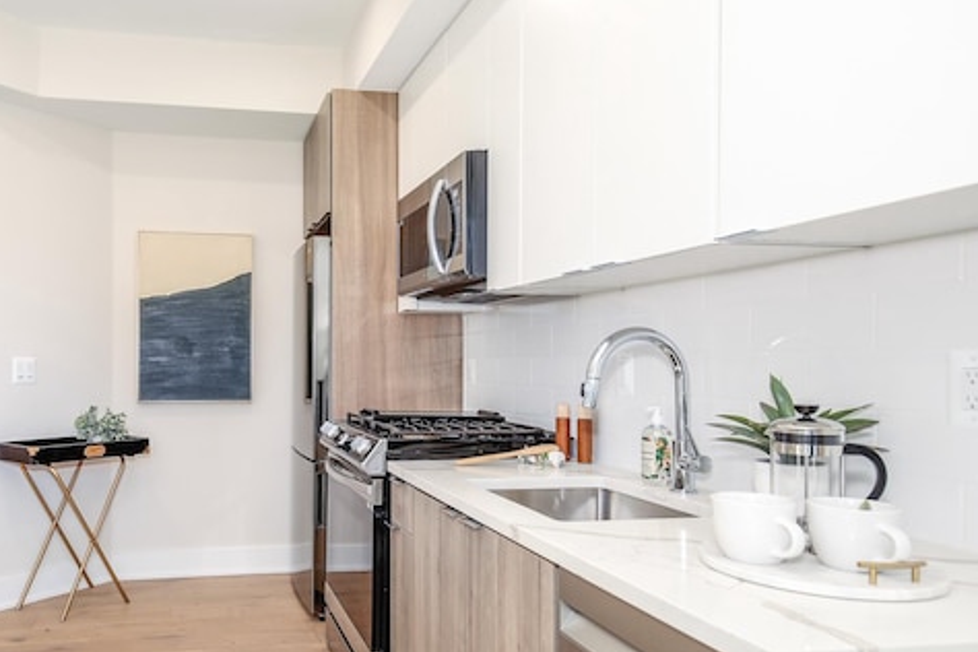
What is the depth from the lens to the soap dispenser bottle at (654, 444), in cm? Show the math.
Edge pixels: (657, 408), (654, 481)
Physical size across the view ≈ 17.7 cm
Apparent size = sqrt((657 - 654)^2 + (481 - 408)^2) = 73 px
Focal length ≈ 790 px
Depth = focal length * physical size / apparent size = 790 * 17.7 / 73 = 191.5 cm
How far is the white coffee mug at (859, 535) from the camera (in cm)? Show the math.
Edge pixels: (808, 534), (908, 535)
Physical size across the view ≈ 13.2 cm
Apparent size = sqrt((908 - 808)^2 + (535 - 534)^2) = 100 px
Depth = focal length * physical size / apparent size = 790 * 13.2 / 100 = 104.3 cm
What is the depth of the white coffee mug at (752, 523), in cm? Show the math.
Edge pixels: (711, 531), (805, 532)
Physical size across the view ≈ 13.0 cm
Apparent size = sqrt((805 - 711)^2 + (532 - 531)^2) = 94 px
Depth = focal length * physical size / apparent size = 790 * 13.0 / 94 = 109.3 cm
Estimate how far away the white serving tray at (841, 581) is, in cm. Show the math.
Edge pixels: (700, 559), (946, 596)
Physical size across the view ≈ 32.1 cm
Apparent size = sqrt((946 - 700)^2 + (596 - 559)^2) = 249 px
Depth = focal length * physical size / apparent size = 790 * 32.1 / 249 = 101.8 cm
